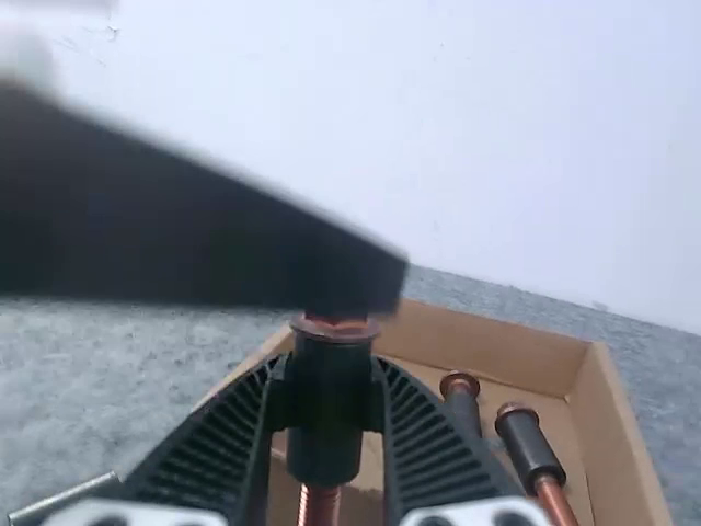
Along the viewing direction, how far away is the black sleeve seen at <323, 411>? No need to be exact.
roughly 4 inches
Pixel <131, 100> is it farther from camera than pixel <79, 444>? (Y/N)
Y
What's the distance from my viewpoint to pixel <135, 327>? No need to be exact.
roughly 13 inches
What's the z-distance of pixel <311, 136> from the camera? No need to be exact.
roughly 19 inches
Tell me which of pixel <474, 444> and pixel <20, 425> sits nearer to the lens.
pixel <474, 444>
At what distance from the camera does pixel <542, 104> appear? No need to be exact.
roughly 15 inches
